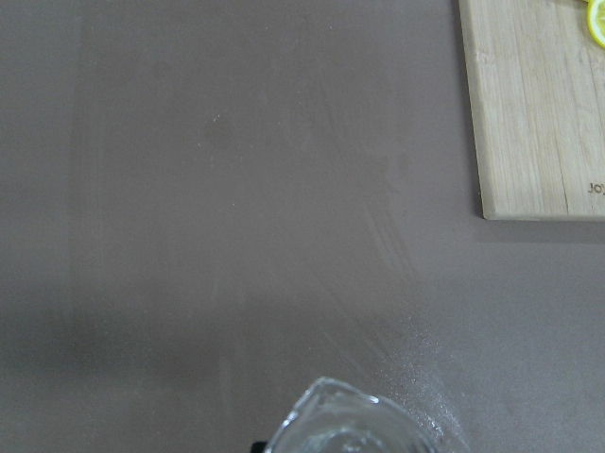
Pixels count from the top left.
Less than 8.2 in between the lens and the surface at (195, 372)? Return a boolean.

false

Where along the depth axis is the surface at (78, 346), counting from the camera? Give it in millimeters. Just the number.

310

